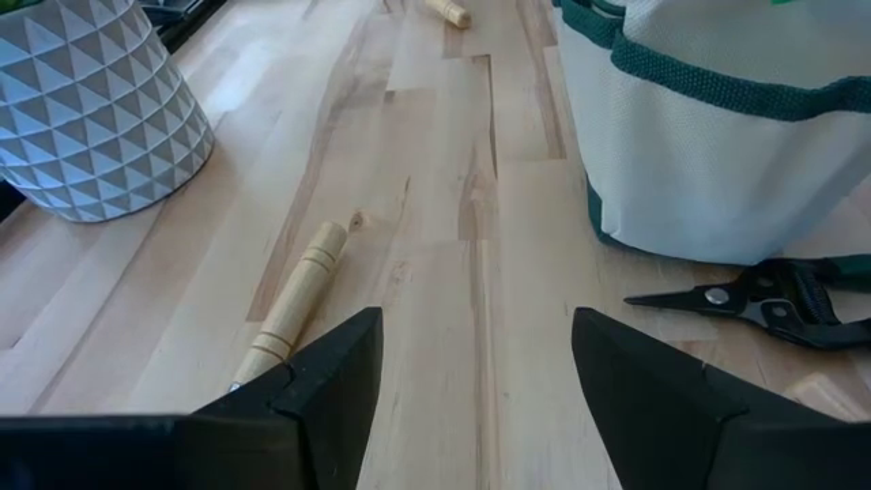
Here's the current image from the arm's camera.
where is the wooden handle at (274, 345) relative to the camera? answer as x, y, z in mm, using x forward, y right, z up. (196, -74, -43)
